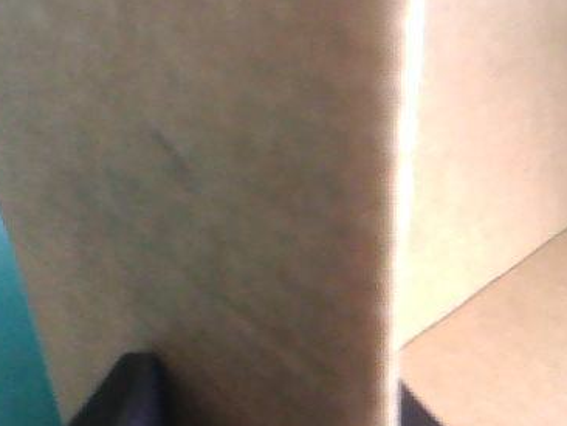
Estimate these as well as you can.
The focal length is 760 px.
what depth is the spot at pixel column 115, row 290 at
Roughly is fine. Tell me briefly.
12 cm from the camera.
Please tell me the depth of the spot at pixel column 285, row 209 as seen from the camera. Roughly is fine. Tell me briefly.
Close to 8 cm.
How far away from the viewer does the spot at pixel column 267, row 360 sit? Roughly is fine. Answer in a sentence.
Its depth is about 9 cm.
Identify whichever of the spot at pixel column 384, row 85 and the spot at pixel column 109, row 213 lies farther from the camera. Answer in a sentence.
That's the spot at pixel column 109, row 213.
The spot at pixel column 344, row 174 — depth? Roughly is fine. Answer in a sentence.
The depth is 7 cm.
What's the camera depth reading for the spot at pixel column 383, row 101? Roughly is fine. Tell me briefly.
About 7 cm.
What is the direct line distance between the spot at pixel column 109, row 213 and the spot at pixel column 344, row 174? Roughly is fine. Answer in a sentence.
It comes to 5 cm.
